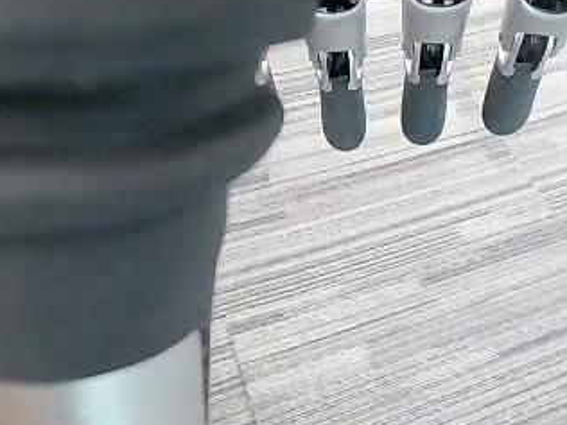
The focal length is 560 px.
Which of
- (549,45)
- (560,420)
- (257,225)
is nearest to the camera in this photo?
(549,45)

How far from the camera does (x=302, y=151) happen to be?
2.235 feet

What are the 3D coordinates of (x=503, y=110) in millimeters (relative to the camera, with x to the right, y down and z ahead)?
(64, -29, 168)

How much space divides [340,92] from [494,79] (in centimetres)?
4.3

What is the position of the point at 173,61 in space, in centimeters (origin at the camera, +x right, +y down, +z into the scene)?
(-1.0, -1.4, 5.8)

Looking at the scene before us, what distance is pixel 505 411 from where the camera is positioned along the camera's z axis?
502mm

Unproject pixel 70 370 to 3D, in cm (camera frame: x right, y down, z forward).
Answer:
(-2.4, 1.8, 6.3)

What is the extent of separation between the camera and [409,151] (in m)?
0.681

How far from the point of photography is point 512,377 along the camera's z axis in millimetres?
520

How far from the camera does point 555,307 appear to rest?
56.1 centimetres

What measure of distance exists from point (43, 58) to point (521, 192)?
66.2 centimetres

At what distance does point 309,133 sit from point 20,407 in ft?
2.123

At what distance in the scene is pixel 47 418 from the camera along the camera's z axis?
0.064m

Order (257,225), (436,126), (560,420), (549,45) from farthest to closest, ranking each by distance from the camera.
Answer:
(257,225), (560,420), (436,126), (549,45)

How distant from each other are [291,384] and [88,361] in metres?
0.481

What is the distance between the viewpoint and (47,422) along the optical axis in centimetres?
6.4

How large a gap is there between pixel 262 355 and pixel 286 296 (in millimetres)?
67

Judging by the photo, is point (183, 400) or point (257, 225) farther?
point (257, 225)

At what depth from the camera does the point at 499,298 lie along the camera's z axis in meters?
0.569

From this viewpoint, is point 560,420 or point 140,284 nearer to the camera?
point 140,284

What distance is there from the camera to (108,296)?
6.2 cm

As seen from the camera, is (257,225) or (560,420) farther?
(257,225)
